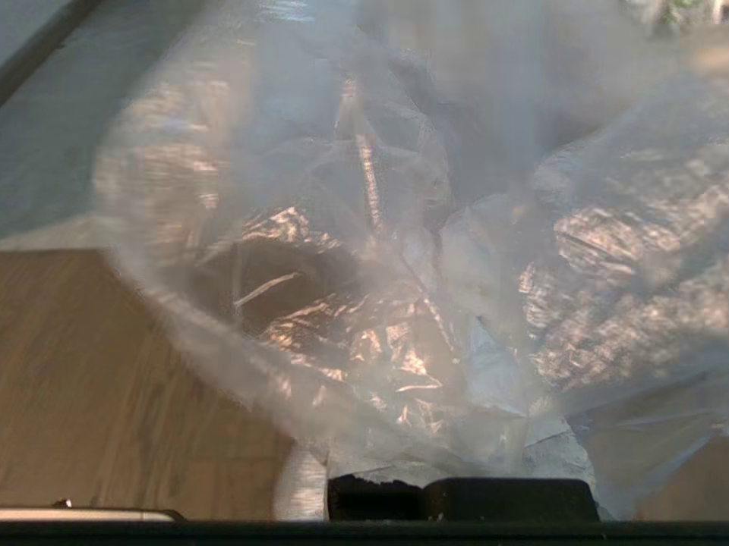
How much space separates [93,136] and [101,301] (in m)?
0.590

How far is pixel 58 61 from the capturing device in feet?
5.273

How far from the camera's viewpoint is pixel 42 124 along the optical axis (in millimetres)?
1354

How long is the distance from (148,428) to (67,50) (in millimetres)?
1474

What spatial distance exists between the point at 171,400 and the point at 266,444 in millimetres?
178

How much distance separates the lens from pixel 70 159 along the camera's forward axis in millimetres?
1240

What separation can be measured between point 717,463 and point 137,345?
36.68 inches

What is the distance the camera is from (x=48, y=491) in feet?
2.326

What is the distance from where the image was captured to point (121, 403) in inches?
31.24

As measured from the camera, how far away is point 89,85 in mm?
1492

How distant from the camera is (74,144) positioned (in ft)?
4.217

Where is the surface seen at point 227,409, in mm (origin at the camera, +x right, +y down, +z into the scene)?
(-214, 214, 772)

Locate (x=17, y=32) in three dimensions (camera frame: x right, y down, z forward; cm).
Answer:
(-104.9, -72.9, 152.1)

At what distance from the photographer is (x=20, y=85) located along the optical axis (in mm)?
1507

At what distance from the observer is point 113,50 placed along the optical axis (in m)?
1.643

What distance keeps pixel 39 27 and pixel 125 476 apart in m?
1.572

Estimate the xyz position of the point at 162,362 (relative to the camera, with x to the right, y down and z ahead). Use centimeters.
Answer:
(-34.0, 15.2, 83.7)

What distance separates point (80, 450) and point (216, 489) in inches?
8.94
